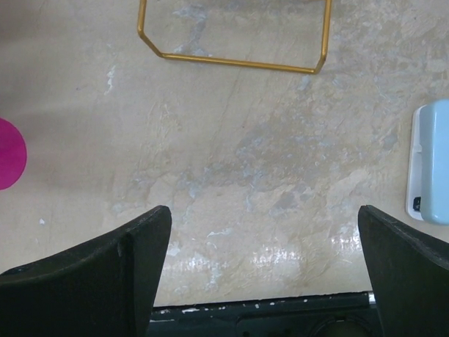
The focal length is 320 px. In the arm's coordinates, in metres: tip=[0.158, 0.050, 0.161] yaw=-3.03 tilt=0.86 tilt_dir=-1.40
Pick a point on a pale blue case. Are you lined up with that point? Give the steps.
Pale blue case: pixel (435, 163)
Spot straight below the gripper: (276, 188)
Error right in the picture ~ 0.130 m
Error up in the picture ~ 0.024 m
Picture right, in the arm's axes = (cos(yaw), sin(yaw)) = (cos(-3.03), sin(-3.03)) = (-0.994, -0.111)
Picture up, in the arm's axes = (-sin(yaw), cos(yaw)) = (0.111, -0.994)
Move = error right * picture right + error up * picture up = 0.130 * (-0.994, -0.111) + 0.024 * (0.111, -0.994) = (-0.127, -0.038) m
Goal = tip + move = (0.158, 0.050) + (-0.127, -0.038) = (0.031, 0.012) m
Distance to move = sqrt((-0.127)**2 + (-0.038)**2) = 0.133 m
Lined up (within 0.02 m)? 0.133 >= 0.02, so no
